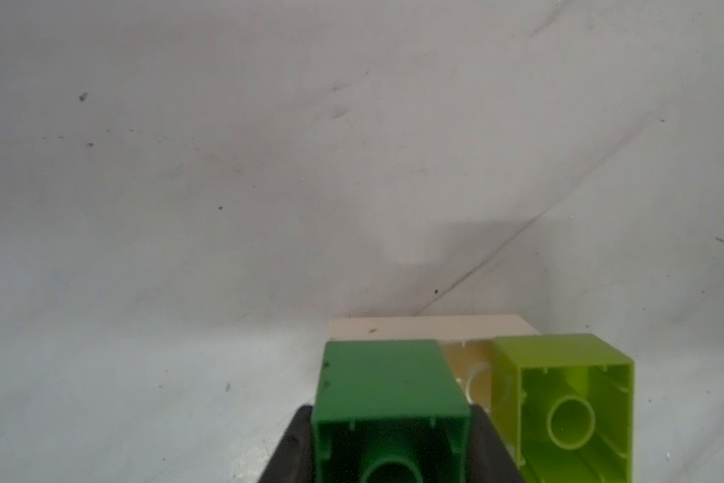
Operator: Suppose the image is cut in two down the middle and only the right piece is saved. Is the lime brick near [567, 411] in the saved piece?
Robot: Yes
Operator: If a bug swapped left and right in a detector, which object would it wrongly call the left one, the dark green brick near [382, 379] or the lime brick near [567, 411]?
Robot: The lime brick
